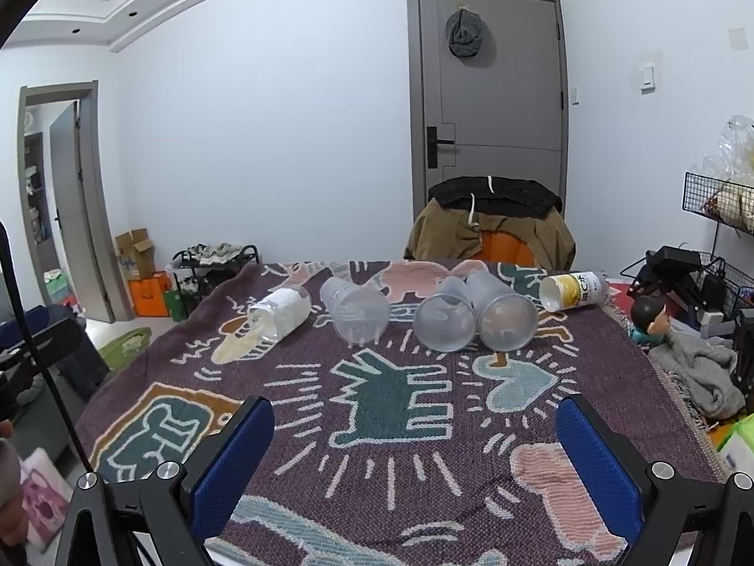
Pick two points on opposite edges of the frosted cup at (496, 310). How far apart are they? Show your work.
True span: about 7.7 cm
Edges: (477, 316), (531, 300)
Span in pixels = sqrt((531 - 477)^2 + (316 - 300)^2) = 56 px
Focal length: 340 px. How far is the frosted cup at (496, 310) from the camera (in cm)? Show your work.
Depth = focal length * true span / span in pixels = 340 * 7.7 / 56 = 46.8 cm
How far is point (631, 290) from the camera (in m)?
0.54
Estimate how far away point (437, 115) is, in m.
1.64
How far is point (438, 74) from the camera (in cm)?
153.1
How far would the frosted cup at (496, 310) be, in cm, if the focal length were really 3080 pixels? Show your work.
Depth = focal length * true span / span in pixels = 3080 * 7.7 / 56 = 423.5 cm
